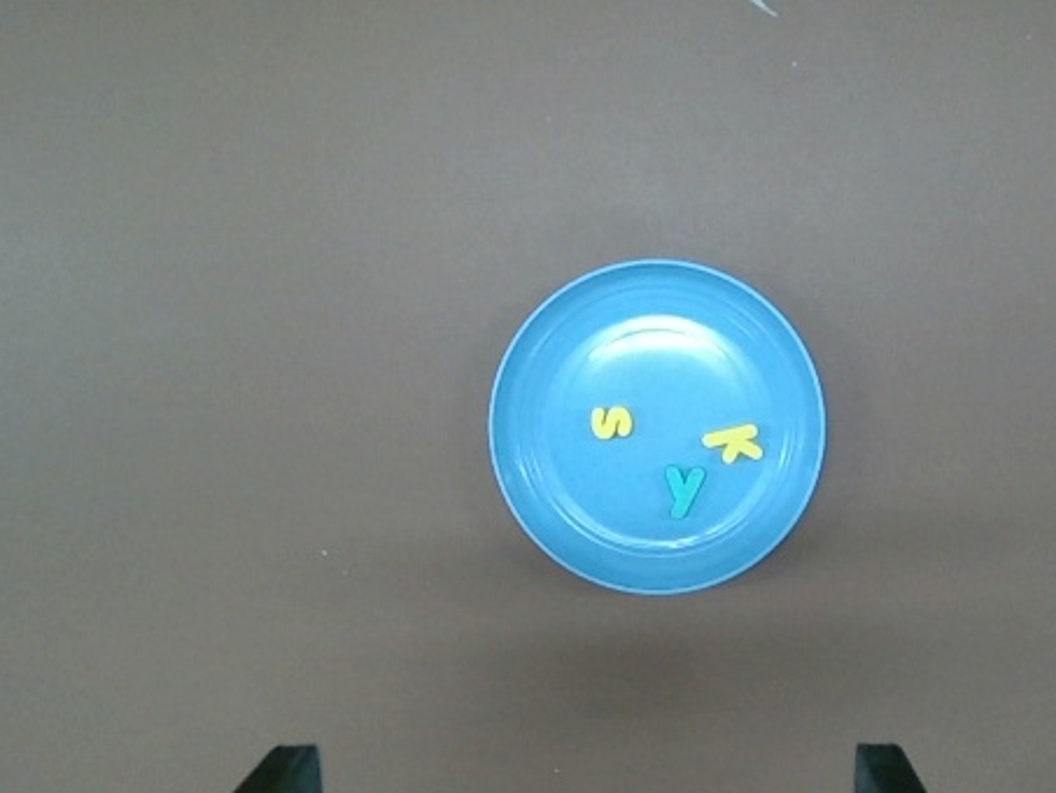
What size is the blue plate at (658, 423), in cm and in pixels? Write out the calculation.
Real size ≈ 19.6 cm
Edge pixels: (490, 427), (824, 427)
Size in pixels = 824 - 490 = 334 px
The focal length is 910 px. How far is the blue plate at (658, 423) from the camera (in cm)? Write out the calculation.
Distance = focal length · real size / size in pixels = 910 · 19.6 / 334 = 53.4 cm
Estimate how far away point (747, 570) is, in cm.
56.0
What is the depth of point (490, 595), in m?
0.568
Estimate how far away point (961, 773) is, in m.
0.564
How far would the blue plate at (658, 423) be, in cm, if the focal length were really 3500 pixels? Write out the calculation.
Distance = focal length · real size / size in pixels = 3500 · 19.6 / 334 = 205.4 cm
